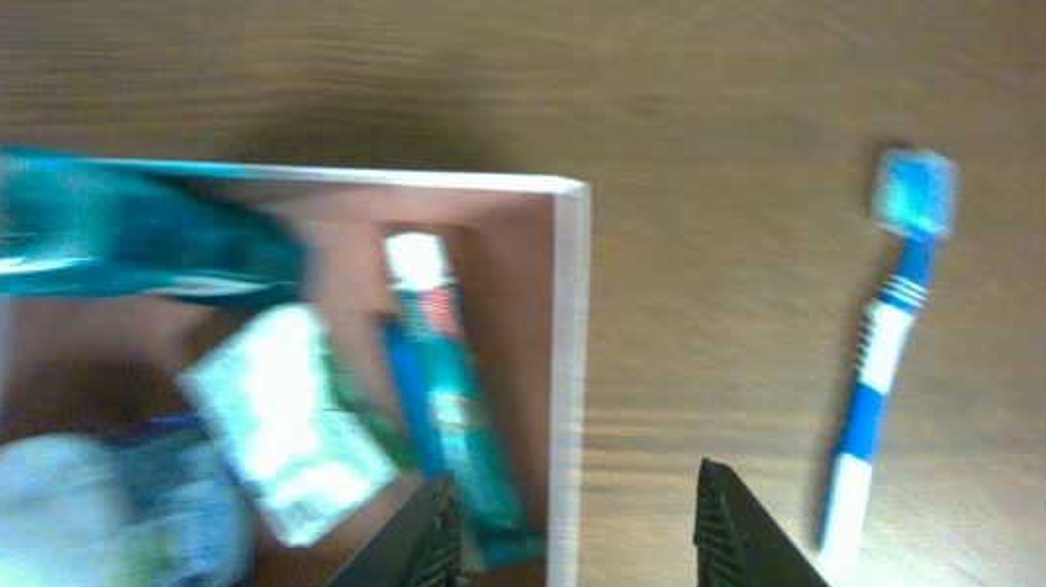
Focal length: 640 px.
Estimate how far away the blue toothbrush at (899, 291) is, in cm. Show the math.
Physical size ≈ 16.8 cm
Endpoints: (865, 515), (922, 151)
Apparent size = √((922 - 865)² + (515 - 151)²) = 368 px
Depth = focal length × physical size / apparent size = 640 × 16.8 / 368 = 29.2 cm
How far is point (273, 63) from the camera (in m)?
0.304
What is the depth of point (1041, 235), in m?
0.294
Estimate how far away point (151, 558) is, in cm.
20.0
